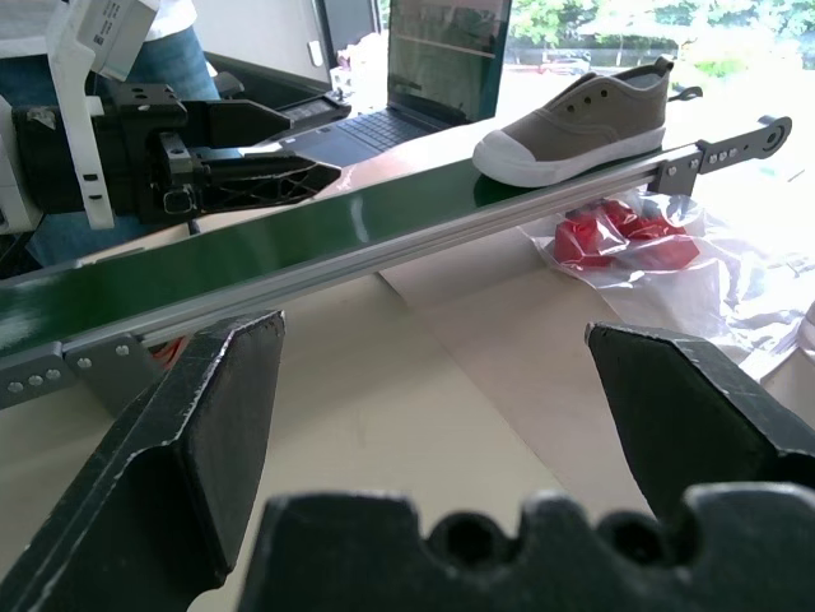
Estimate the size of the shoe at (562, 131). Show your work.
Physical size ~ 15.2 cm
Opposite edges: (473, 162), (666, 96)
Size in the image = sqrt((666 - 473)**2 + (162 - 96)**2) = 204 px
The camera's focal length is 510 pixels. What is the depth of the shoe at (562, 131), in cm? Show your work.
Distance = focal length * physical size / size in the image = 510 * 15.2 / 204 = 38.0 cm
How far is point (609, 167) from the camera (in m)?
0.389
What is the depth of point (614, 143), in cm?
37.9
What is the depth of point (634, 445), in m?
0.086
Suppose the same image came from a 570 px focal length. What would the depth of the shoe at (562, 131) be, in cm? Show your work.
Distance = focal length * physical size / size in the image = 570 * 15.2 / 204 = 42.5 cm
